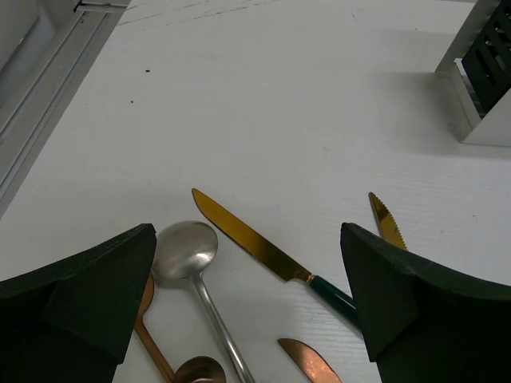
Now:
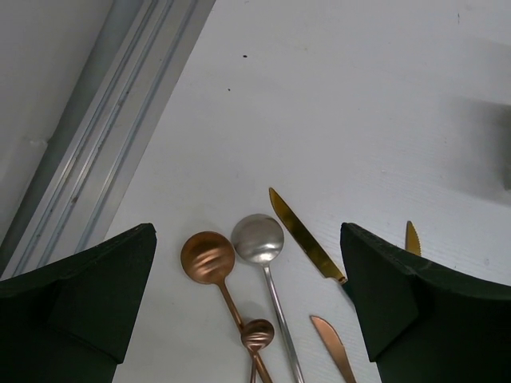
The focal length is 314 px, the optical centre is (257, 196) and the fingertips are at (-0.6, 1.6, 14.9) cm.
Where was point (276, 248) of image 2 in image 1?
[210, 257]
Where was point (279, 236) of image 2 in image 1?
[213, 242]
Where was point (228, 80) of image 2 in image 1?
[130, 94]
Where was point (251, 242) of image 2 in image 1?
[176, 257]
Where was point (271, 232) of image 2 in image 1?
[201, 239]
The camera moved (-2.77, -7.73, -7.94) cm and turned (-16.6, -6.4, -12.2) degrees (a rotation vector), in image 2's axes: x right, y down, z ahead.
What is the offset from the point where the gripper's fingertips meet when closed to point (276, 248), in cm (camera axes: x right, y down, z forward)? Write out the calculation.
In image 1: (210, 257)
Lens distortion: small
Corrected for the turn = (210, 257) rotated by (16.6, 6.4, 12.2) degrees = (244, 158)
Shift in y = 158 - 248 = -90 px
Pixels from centre = 158 - 196 = -38 px
Depth = (focal length · move down - pixels from centre · move ahead) / shift = (314 · (-7.73) - (-38) · (-7.94)) / (-90) = (-2427.22 - 301.72) / (-90) = -2728.94 / (-90) = 30.3 cm
Right of the camera = (x - centre x) · depth / focal length = (276 - 257) · 30.3 / 314 = 1.8 cm
Down from the camera = (y - centre y) · depth / focal length = (248 - 196) · 30.3 / 314 = 5.0 cm
Offset = (right, down, depth) - fingertips = (1.8, 5.0, 30.3) - (-0.6, 1.6, 14.9) = (2.4, 3.4, 15.4) cm
If I closed now, would that point be between the fingertips? no
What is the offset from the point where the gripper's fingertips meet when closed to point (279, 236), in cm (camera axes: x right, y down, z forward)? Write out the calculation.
In image 1: (213, 242)
Lens distortion: small
Corrected for the turn = (213, 242) rotated by (16.6, 6.4, 12.2) degrees = (249, 144)
Shift in y = 144 - 236 = -92 px
Pixels from centre = 144 - 196 = -52 px
Depth = (focal length · move down - pixels from centre · move ahead) / shift = (314 · (-7.73) - (-52) · (-7.94)) / (-92) = (-2427.22 - 412.88) / (-92) = -2840.1 / (-92) = 30.9 cm
Right of the camera = (x - centre x) · depth / focal length = (279 - 257) · 30.9 / 314 = 2.2 cm
Down from the camera = (y - centre y) · depth / focal length = (236 - 196) · 30.9 / 314 = 3.9 cm
Offset = (right, down, depth) - fingertips = (2.2, 3.9, 30.9) - (-0.6, 1.6, 14.9) = (2.8, 2.3, 16.0) cm
If I closed now, would that point be between the fingertips? no
